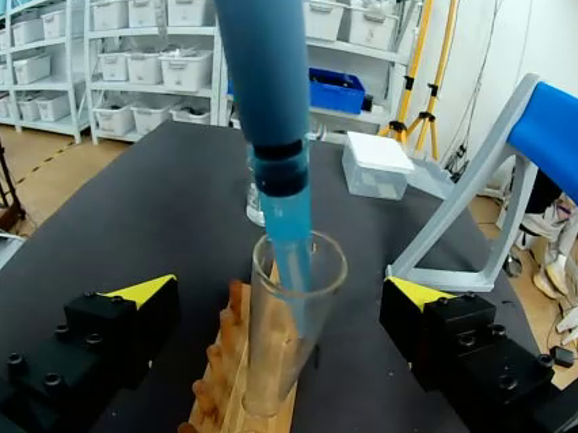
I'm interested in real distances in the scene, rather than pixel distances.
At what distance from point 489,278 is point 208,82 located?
190.1cm

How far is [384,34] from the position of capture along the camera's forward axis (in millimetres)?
1354

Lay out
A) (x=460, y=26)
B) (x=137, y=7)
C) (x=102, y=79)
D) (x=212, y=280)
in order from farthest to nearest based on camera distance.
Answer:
(x=102, y=79), (x=460, y=26), (x=137, y=7), (x=212, y=280)

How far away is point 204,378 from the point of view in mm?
200

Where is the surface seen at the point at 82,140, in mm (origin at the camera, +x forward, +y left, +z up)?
(2029, 1873, 625)

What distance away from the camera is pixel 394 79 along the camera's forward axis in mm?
1889

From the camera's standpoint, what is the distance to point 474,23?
155.4cm

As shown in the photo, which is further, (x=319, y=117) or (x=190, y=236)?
(x=319, y=117)

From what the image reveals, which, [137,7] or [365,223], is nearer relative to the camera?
[365,223]

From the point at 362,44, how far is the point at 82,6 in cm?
244.2

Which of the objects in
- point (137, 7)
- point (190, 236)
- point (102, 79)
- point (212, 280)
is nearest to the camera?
point (212, 280)

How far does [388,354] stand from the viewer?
0.25m

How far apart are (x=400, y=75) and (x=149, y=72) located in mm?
1853

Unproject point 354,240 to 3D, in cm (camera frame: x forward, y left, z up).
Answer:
(38.5, -9.0, -3.4)

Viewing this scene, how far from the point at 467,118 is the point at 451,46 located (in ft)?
2.12

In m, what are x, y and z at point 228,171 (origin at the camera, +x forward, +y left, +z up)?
(0.487, 0.105, 0.077)

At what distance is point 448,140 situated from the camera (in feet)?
7.17

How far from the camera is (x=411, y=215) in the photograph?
17.58 inches

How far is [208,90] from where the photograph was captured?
5.485 feet

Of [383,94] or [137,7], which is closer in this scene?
[137,7]

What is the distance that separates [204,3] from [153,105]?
3.203ft

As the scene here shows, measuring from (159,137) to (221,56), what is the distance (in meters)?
1.27

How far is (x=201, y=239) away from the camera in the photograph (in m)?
0.35
